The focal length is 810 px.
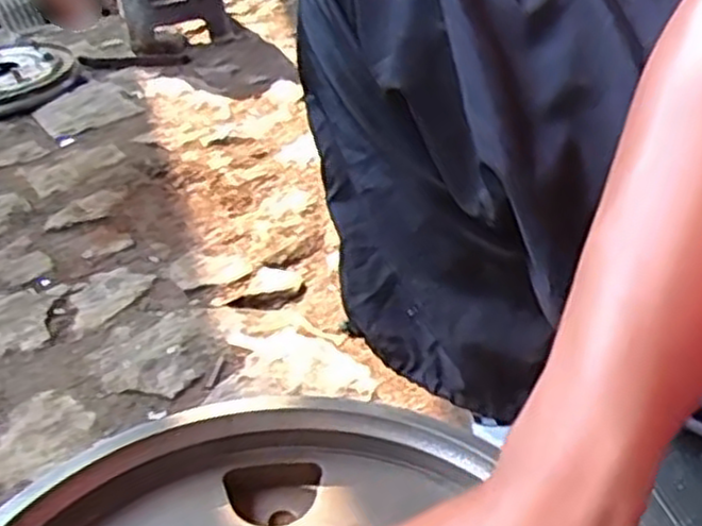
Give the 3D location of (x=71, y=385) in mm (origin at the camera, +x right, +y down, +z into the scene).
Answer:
(-312, 137, 918)

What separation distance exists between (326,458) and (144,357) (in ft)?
1.724

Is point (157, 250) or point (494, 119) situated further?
point (157, 250)

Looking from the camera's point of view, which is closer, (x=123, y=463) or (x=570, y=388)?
(x=570, y=388)

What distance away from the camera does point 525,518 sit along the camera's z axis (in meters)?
0.269

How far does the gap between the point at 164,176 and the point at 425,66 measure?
94.6cm

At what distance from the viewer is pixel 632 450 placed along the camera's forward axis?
0.267 m

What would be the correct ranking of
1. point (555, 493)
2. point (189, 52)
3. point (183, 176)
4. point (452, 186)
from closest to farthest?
point (555, 493) → point (452, 186) → point (183, 176) → point (189, 52)

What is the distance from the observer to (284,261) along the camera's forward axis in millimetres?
1106

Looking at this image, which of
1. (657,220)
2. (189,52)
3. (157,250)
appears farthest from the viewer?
(189,52)

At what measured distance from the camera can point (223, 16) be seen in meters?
1.858

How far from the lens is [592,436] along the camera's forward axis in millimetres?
271

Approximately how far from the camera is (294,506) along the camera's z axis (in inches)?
17.47

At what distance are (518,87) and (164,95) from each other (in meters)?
1.307

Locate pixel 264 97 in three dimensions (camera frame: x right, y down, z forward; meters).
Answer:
(-0.164, -0.314, 1.567)

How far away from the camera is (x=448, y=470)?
0.421 m

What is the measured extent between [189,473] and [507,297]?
9.08 inches

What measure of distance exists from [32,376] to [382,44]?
66.1 centimetres

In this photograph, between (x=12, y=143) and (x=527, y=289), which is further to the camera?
(x=12, y=143)

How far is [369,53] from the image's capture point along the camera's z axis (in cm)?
47.2

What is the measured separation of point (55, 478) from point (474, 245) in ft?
0.925

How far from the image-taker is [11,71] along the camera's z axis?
1616mm

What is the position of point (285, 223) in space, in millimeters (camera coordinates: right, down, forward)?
(-93, -56, 1169)
